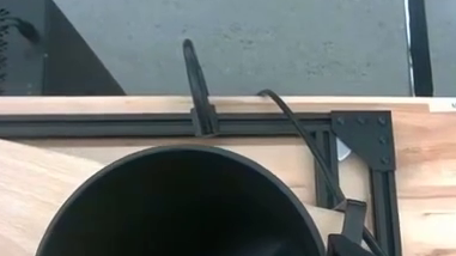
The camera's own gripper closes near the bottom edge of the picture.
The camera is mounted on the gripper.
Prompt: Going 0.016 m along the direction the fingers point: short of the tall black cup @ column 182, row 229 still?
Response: yes

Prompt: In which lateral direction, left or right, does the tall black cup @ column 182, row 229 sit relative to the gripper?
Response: left

